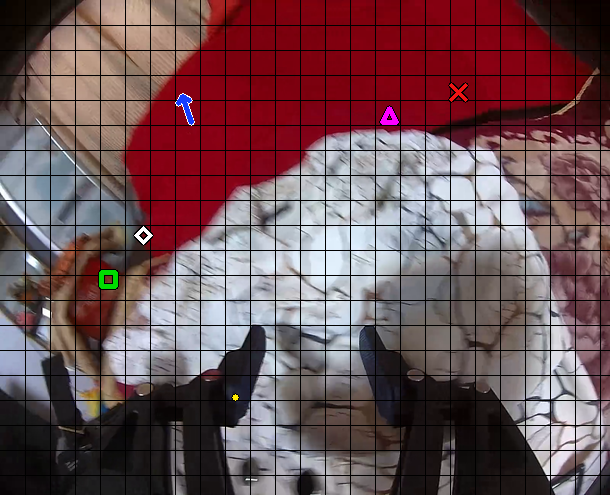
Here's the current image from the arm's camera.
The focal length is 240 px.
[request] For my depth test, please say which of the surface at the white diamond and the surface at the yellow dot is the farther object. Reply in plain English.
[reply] I'd go with the surface at the white diamond.
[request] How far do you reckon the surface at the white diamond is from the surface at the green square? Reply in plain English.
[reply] Around 0.270 m, point to point.
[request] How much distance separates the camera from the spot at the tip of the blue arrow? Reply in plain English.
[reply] I'd say 0.437 m.
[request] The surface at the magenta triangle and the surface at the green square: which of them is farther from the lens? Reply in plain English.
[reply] The more distant is the surface at the green square.
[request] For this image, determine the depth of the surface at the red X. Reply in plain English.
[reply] Roughly 0.217 m from the viewpoint.
